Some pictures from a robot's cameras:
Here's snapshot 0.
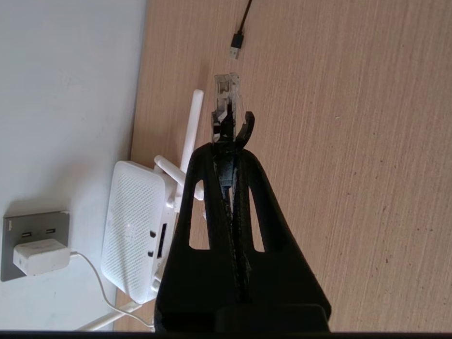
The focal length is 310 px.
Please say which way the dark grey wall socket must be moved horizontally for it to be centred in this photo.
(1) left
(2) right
(2) right
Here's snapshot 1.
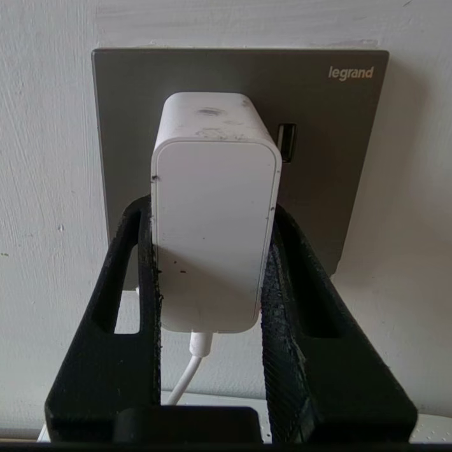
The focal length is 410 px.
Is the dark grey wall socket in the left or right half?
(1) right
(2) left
(1) right
